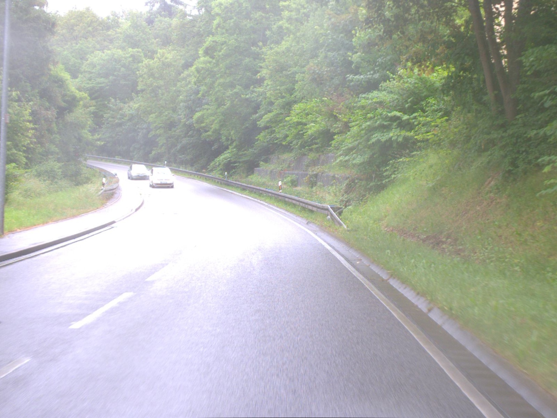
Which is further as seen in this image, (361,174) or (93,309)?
(361,174)

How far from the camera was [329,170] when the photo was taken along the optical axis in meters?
58.3

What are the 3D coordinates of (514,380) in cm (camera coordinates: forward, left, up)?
(929, -184, -133)

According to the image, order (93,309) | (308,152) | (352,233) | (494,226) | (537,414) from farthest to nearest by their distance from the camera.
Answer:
(308,152), (352,233), (494,226), (93,309), (537,414)

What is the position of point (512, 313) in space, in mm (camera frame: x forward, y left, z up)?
(11970, -2353, -1045)

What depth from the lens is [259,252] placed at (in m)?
25.1

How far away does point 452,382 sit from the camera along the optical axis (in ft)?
30.6

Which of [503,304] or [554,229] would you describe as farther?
[554,229]

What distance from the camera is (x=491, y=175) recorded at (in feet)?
98.7

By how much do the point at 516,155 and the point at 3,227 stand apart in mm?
12247

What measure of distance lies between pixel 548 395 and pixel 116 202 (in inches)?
1905

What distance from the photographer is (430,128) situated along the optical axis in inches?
1674

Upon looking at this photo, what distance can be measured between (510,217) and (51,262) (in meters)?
10.2

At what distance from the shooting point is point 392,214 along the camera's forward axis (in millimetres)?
37340

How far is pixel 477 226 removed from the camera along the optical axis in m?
27.7

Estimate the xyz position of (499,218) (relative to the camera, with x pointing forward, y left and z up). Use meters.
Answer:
(27.10, -5.04, -0.21)

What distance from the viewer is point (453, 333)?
12318 mm

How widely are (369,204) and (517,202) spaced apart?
54.3ft

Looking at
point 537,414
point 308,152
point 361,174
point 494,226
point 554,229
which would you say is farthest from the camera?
point 308,152

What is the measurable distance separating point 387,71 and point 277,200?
691 inches

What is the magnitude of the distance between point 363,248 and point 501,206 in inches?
155

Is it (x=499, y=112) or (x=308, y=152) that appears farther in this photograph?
(x=308, y=152)

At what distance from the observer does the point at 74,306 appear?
1472 centimetres
